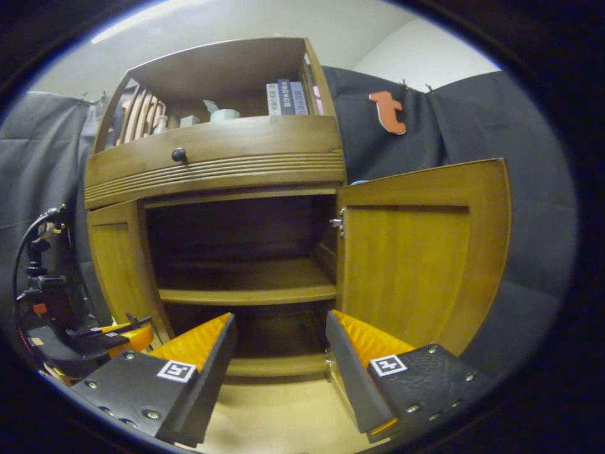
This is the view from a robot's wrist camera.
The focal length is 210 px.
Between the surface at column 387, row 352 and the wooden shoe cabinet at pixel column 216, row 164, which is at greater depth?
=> The wooden shoe cabinet at pixel column 216, row 164.
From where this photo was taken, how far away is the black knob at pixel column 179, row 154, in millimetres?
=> ~308 mm.
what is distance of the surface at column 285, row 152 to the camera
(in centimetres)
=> ~33.3 cm.
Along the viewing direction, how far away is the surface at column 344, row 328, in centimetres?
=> ~11.0 cm.
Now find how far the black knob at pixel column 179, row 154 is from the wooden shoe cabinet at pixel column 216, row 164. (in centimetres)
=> ~8.2 cm.
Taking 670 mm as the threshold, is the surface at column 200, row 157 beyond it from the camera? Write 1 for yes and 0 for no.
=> 0
